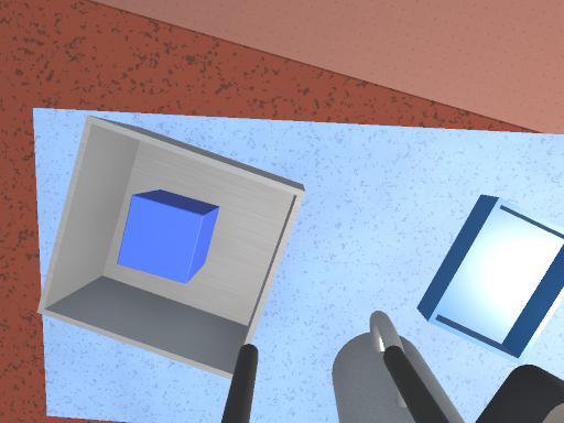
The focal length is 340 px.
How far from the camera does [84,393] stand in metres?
0.28

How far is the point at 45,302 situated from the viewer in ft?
0.67

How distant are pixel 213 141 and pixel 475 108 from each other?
1137 mm

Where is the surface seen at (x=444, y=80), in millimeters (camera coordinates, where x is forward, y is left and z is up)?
(1110, -525, 422)

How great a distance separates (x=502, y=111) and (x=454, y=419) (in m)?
1.21

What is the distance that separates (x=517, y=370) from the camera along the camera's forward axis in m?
0.26

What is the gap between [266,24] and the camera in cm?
110.8

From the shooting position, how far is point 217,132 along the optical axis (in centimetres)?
25.0

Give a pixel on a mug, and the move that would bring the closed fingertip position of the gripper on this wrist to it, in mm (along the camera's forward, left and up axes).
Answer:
(373, 381), offset (60, -39, -41)

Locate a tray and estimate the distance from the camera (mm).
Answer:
[499,279], 253 mm

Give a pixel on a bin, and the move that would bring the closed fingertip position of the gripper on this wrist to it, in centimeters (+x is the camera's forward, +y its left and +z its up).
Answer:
(155, 303), offset (10.2, 11.0, -0.4)

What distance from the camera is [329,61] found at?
111.6 centimetres

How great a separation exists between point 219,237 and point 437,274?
0.16m

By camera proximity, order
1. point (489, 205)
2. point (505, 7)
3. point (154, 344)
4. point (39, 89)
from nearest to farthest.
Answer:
point (154, 344) → point (489, 205) → point (39, 89) → point (505, 7)

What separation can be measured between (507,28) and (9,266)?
1376 millimetres

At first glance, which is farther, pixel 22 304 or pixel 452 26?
pixel 452 26

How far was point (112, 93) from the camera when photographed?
0.25 m

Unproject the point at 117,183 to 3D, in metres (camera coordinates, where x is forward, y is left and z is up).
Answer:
(0.239, 0.114, 0.020)

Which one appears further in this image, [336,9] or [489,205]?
[336,9]

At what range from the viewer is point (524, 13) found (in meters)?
1.07

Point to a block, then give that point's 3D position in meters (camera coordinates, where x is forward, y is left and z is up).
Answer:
(167,235), at (0.212, 0.070, -0.015)
